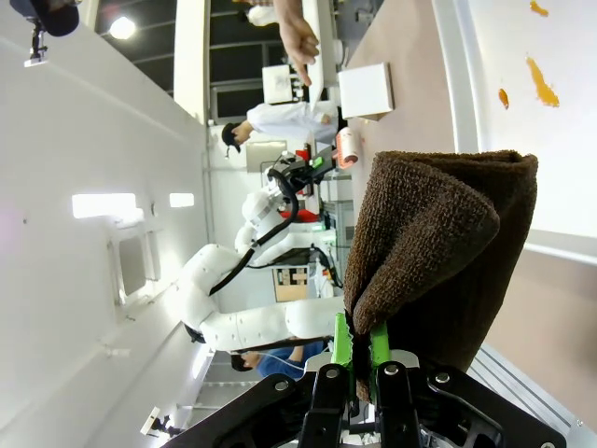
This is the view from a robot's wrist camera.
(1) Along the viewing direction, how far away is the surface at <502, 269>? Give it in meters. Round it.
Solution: Approximately 0.12 meters.
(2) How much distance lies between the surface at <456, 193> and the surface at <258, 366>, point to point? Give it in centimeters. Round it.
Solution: My estimate is 281 centimeters.
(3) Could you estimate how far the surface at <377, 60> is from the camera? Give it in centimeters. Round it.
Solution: 70 centimeters or so.
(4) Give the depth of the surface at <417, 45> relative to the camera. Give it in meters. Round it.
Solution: Estimated at 0.48 meters.
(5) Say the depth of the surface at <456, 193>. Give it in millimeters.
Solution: I'd say 96 millimeters.
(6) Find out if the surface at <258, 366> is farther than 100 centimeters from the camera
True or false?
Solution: True
